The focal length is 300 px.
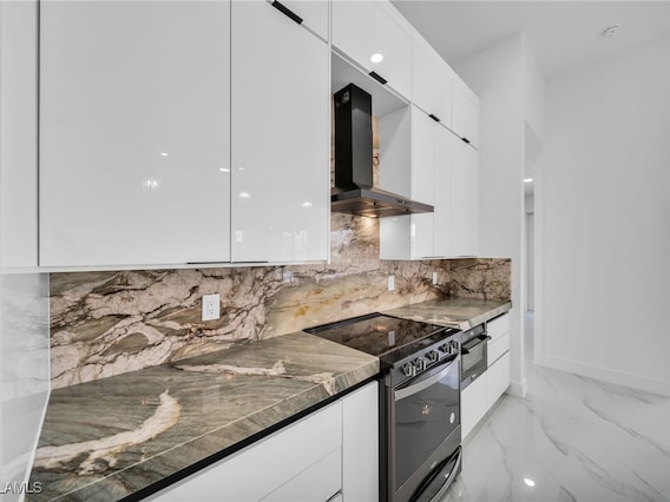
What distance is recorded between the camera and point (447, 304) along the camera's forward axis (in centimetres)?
264

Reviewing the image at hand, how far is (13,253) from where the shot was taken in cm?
61

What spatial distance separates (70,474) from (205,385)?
17.0 inches

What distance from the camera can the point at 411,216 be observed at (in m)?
2.08

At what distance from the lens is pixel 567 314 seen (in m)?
3.24

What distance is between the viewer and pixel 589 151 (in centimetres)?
311

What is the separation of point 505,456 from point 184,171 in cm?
245

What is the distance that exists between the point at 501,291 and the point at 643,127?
2.07m

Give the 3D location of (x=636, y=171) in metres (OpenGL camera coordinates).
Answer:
(2.87, 0.76, -2.86)

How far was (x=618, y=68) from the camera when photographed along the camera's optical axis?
2958 millimetres

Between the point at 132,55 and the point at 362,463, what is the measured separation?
1.63 meters

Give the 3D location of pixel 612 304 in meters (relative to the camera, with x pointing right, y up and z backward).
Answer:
(2.75, -0.53, -2.98)

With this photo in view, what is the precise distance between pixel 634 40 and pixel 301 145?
3.55m

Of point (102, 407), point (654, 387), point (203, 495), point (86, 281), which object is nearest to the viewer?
point (203, 495)

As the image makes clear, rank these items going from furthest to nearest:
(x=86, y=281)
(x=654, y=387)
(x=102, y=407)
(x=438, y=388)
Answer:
1. (x=654, y=387)
2. (x=438, y=388)
3. (x=86, y=281)
4. (x=102, y=407)

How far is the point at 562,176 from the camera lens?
10.7 feet

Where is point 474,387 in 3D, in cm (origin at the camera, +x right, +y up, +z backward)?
(95, -92, -204)

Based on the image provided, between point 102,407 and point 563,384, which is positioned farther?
point 563,384

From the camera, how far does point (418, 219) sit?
210 cm

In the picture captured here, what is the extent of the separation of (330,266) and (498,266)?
1735mm

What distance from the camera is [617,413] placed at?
2.45 meters

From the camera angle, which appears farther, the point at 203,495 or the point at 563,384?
the point at 563,384
